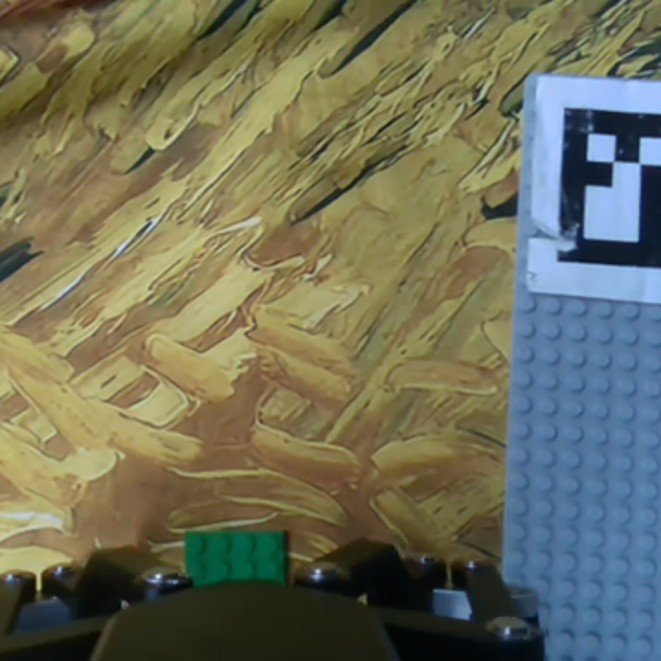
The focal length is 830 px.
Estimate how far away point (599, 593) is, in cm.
25.8
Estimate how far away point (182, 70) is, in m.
0.271
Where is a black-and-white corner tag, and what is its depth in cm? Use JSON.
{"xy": [634, 180], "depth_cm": 26.5}
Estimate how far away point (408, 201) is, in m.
0.270
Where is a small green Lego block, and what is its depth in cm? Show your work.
Pixel: (235, 555)
Opposite edges: (184, 558), (289, 558)
Apparent size = 289 - 184 = 105 px
Physical size ~ 3.3 cm
Distance = focal length * physical size / apparent size = 830 * 3.3 / 105 = 26.1 cm
